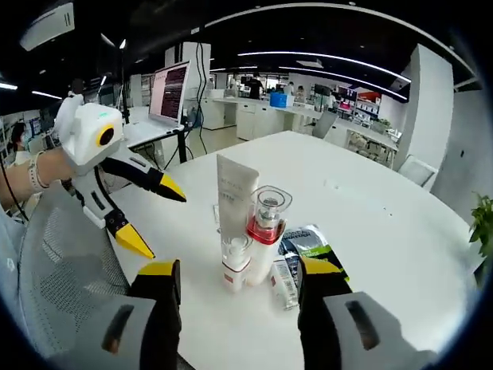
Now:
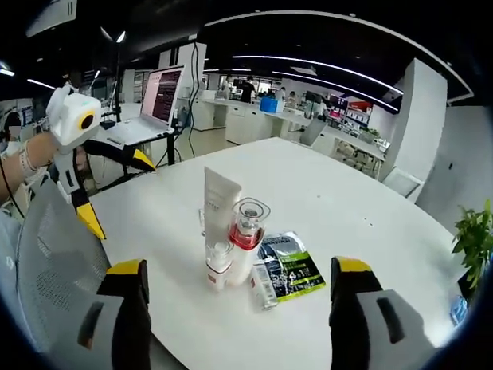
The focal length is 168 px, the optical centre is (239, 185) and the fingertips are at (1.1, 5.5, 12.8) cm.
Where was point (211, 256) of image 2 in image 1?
[227, 253]
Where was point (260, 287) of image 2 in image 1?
[281, 285]
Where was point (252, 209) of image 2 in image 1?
[271, 197]
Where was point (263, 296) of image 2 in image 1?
[284, 295]
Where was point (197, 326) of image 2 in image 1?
[212, 330]
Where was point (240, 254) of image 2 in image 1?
[260, 250]
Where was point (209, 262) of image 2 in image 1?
[226, 260]
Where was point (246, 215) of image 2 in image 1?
[266, 204]
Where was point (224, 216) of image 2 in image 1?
[241, 207]
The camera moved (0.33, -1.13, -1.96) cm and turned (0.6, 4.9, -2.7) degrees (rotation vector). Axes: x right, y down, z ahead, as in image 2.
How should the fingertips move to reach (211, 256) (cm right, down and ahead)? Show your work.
Same point in image 1: (227, 253)
Lens distortion: small
Without the rotation = (227, 253) rotated by (-0.6, -4.9, 2.7) degrees = (209, 255)
Shift in x = 209 - 211 = -2 px, too small to triangulate
Estimated depth ≈ 19.0 cm
Right of the camera ≈ -3.4 cm
Down from the camera ≈ 8.6 cm
From the fingertips = (right, down, depth) - fingertips = (-3.4, 8.6, 19.0) - (1.1, 5.5, 12.8) = (-4.5, 3.1, 6.2) cm
Would the fingertips close on that exact spot? no
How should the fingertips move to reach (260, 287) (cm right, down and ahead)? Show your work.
Same point in image 1: (281, 285)
Lens distortion: too large to triangulate
Estimated depth ≈ 23.3 cm
Right of the camera ≈ 3.3 cm
Down from the camera ≈ 16.3 cm
From the fingertips = (right, down, depth) - fingertips = (3.3, 16.3, 23.3) - (1.1, 5.5, 12.8) = (2.2, 10.8, 10.5) cm
Would the fingertips close on that exact spot? no
